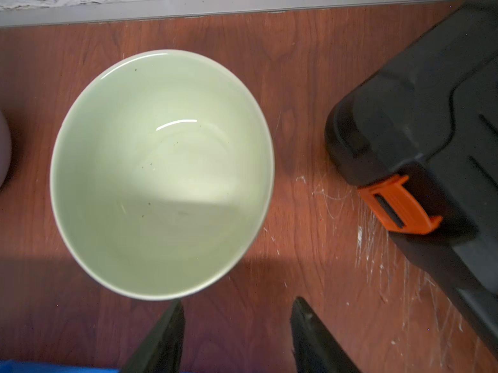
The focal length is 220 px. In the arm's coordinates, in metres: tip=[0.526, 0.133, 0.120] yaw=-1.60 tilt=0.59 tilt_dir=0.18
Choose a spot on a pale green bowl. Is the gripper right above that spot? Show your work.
Pale green bowl: at (162, 173)
Spot straight below the gripper: (251, 259)
Offset right in the image ≈ -0.083 m
Offset up in the image ≈ 0.075 m
Image right, in the arm's axes = (cos(yaw), sin(yaw)) = (cos(-1.60), sin(-1.60)) = (-0.029, -1.000)
Image up, in the arm's axes = (-sin(yaw), cos(yaw)) = (1.000, -0.029)
Move = offset right × image right + offset up × image up = -0.083 × (-0.029, -1.000) + 0.075 × (1.000, -0.029) = (0.077, 0.081) m
Goal = tip + move = (0.526, 0.133) + (0.077, 0.081) = (0.603, 0.214) m
Length of the move = √(0.077² + 0.081²) = 0.112 m
Lined up (within 0.02 m)? 0.112 ≥ 0.02, so no
